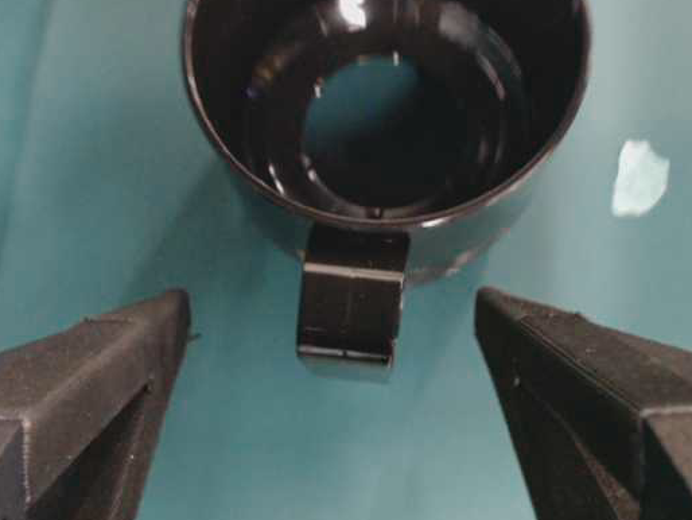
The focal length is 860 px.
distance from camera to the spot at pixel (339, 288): 14.3 centimeters
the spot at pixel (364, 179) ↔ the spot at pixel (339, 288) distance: 6.1 centimeters
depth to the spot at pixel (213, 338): 20.2 centimeters
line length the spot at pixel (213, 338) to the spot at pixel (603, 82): 11.4 centimeters
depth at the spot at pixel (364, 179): 19.9 centimeters
